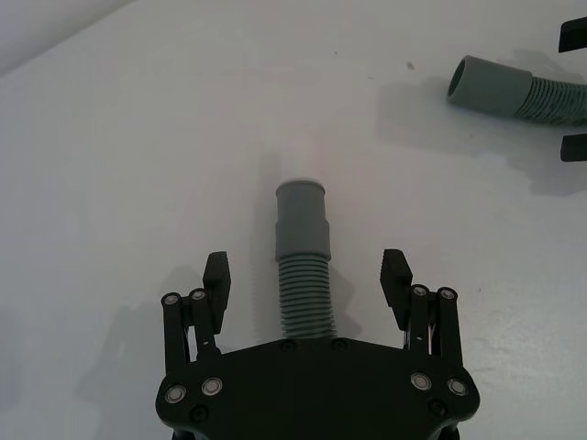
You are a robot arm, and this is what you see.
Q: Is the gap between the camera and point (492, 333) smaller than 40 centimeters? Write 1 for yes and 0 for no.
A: 1
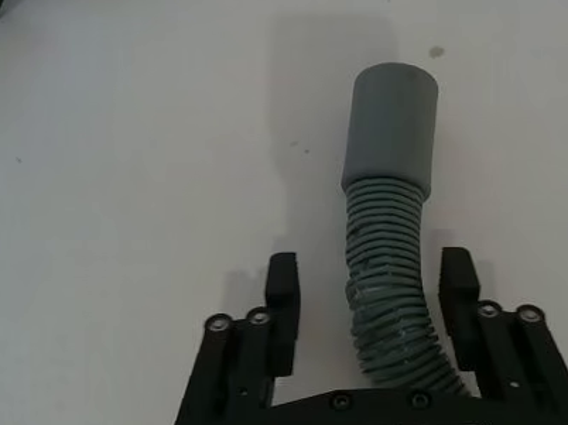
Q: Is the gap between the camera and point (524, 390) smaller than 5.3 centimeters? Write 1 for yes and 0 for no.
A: 0
